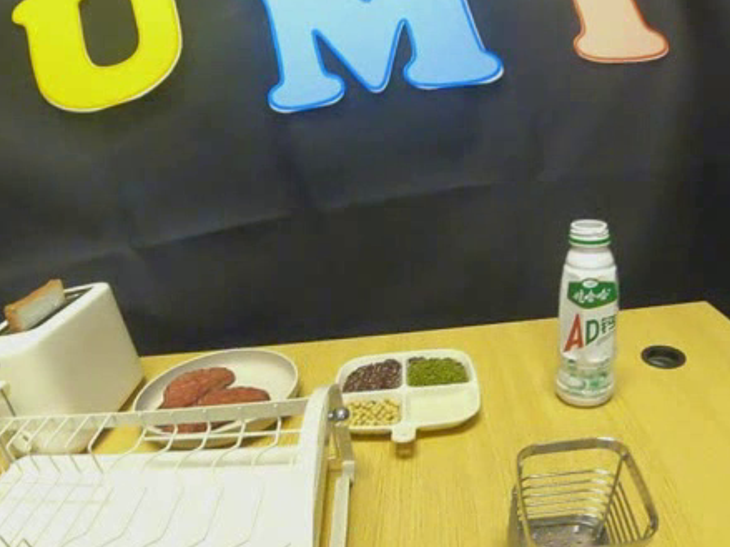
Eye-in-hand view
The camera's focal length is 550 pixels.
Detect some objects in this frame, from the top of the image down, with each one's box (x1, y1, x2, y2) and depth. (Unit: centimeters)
- white green bottle: [555, 219, 619, 407]; 42.7 cm
- bread slice: [5, 279, 67, 333]; 59.0 cm
- white plate: [131, 349, 299, 447]; 68.5 cm
- white plate: [333, 349, 481, 436]; 52.3 cm

